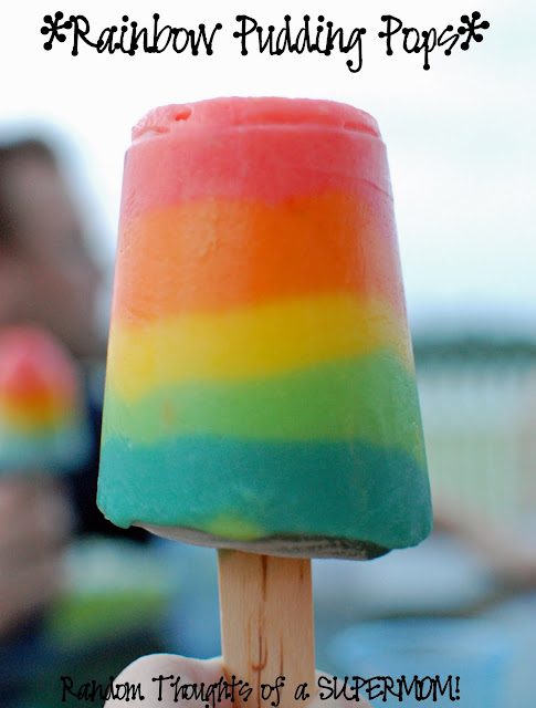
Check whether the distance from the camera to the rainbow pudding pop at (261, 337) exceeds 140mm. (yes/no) yes
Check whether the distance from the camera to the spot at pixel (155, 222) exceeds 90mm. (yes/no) yes
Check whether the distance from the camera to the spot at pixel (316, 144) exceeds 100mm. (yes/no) yes
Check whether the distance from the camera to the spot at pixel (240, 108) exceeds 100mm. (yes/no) yes
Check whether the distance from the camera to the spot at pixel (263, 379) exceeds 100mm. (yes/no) yes
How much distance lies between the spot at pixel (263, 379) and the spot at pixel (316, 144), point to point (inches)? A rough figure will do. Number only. 2
